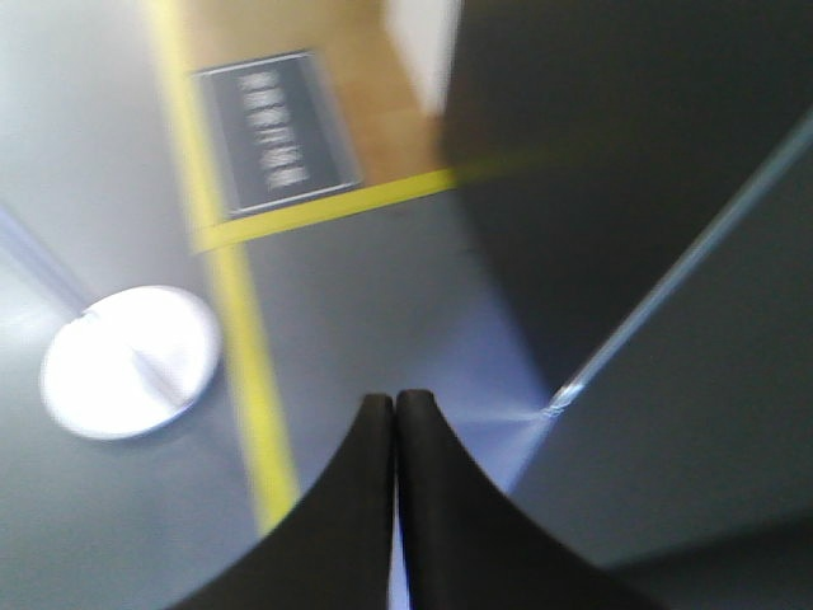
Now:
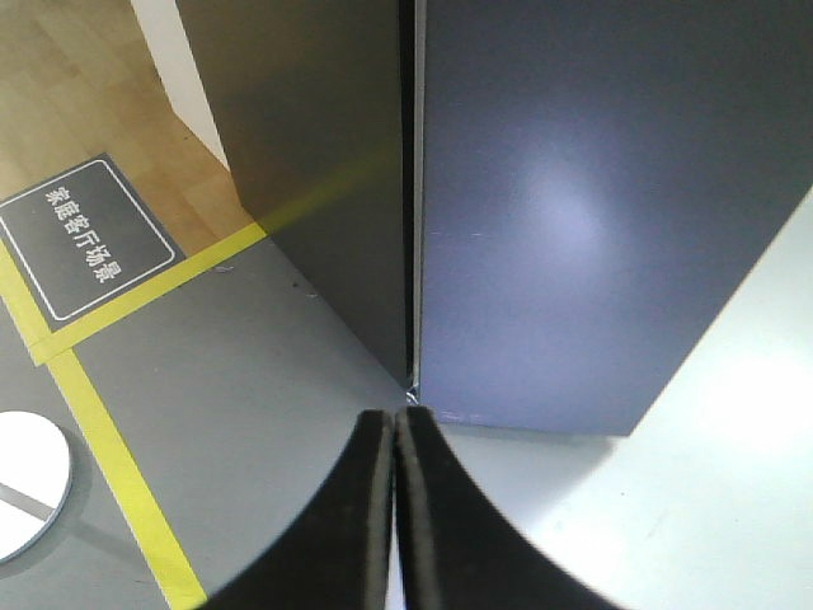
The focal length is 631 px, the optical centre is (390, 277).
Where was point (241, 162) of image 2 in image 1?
[464, 112]
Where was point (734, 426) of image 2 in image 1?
out of view
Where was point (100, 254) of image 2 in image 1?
[286, 156]
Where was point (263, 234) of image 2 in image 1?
[452, 184]
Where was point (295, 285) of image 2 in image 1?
[468, 251]
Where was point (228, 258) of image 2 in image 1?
[407, 200]
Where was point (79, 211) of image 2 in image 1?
[275, 104]
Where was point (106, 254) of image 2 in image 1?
[291, 157]
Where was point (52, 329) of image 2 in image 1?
[226, 218]
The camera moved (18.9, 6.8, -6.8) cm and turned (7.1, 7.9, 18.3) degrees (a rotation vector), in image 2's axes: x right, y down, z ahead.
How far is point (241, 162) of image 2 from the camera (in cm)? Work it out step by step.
Match in image 1: (464, 112)
Lens distortion: small
With the camera's turn undone = (464, 112) rotated by (-7.1, -7.9, -18.3) degrees = (335, 192)
Shift in x = 335 − 241 = 94 px
Pixels from centre = 335 − 390 = -55 px
Depth = (focal length × move right − pixels from centre × move ahead) / shift = (631 × 18.9 − (-55) × (-6.8)) / 94 = (11925.9 − 374) / 94 = 11551.9 / 94 = 122.9 cm
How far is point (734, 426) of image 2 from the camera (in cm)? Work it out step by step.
Match in image 1: out of view, so can't triangulate
Estimated depth ≈ 115.3 cm
